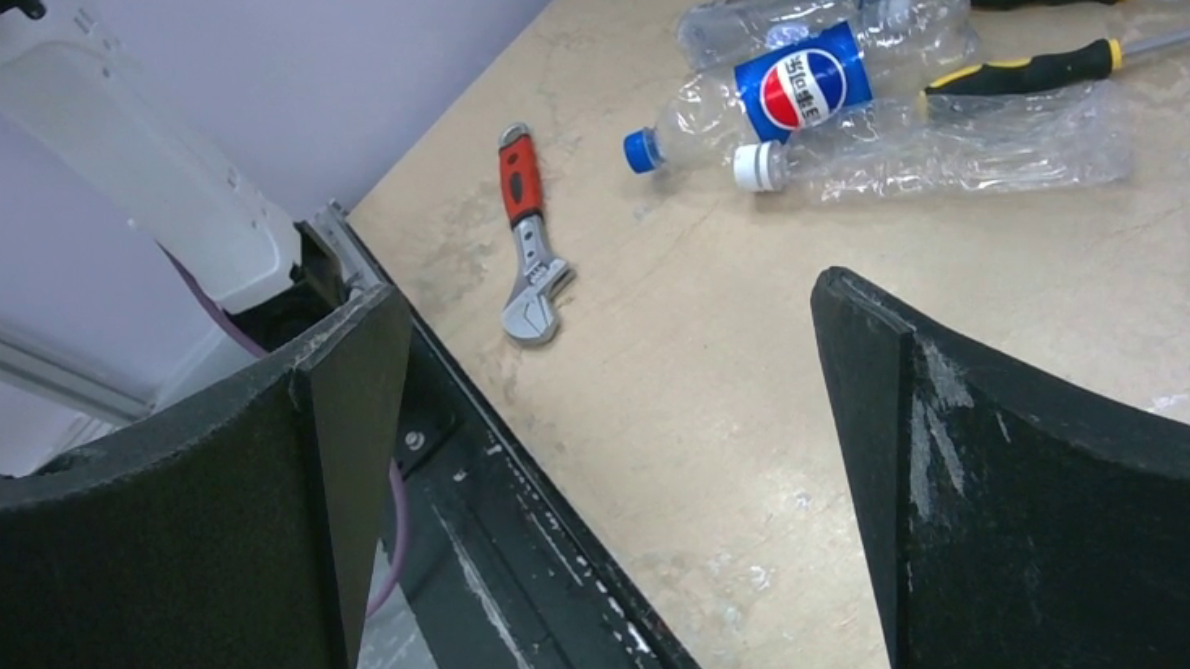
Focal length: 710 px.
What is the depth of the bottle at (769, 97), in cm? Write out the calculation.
Real span: about 24.0 cm
Opposite edges: (623, 150), (969, 27)
Apparent span = sqrt((969 - 623)^2 + (150 - 27)^2) = 367 px
Distance = focal length * real span / apparent span = 710 * 24.0 / 367 = 46.4 cm
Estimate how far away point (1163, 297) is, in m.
0.353
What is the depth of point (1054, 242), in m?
0.390
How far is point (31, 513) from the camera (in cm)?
5.4
